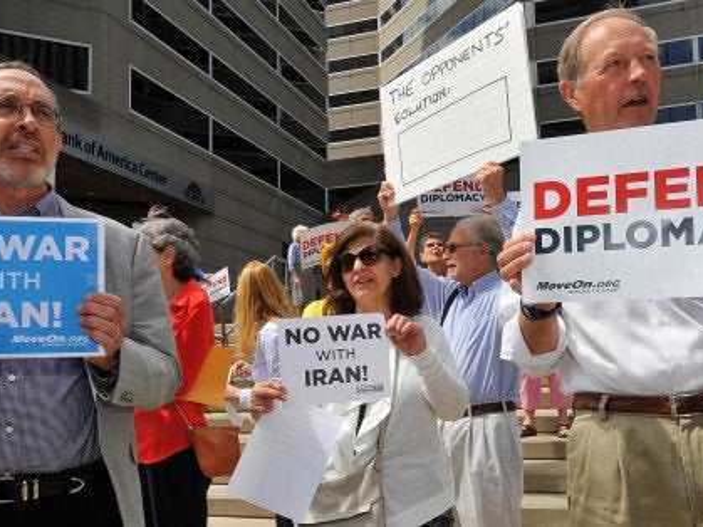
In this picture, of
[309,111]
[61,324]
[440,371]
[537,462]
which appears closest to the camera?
[61,324]

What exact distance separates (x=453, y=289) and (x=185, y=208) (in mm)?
28341

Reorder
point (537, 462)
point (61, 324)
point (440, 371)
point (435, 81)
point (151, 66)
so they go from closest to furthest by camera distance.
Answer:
point (61, 324), point (440, 371), point (435, 81), point (537, 462), point (151, 66)

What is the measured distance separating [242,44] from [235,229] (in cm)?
832

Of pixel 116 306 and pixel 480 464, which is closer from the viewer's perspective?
pixel 116 306

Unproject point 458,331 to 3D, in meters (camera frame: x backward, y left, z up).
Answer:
(-5.14, -0.65, -0.41)

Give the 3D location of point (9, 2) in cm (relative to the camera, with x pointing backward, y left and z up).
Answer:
(-2488, 1000, 762)

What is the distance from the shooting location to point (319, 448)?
10.6 ft

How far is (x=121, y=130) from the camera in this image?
27.8m

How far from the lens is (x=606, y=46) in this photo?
248cm

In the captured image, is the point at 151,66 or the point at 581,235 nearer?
the point at 581,235

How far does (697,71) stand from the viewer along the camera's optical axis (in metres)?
37.2

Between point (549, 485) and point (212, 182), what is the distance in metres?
28.8

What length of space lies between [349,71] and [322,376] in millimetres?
55122

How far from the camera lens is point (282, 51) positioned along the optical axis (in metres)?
42.3

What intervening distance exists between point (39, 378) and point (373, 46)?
56.0 m

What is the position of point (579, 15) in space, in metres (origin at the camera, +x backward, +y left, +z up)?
(-38.77, -10.51, 11.40)

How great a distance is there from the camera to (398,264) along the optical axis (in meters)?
3.74

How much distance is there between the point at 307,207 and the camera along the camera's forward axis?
147 feet

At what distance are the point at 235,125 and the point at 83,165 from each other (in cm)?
1095

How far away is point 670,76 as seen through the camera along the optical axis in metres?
37.8

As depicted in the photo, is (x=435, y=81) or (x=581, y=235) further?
(x=435, y=81)

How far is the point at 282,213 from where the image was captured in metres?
40.9
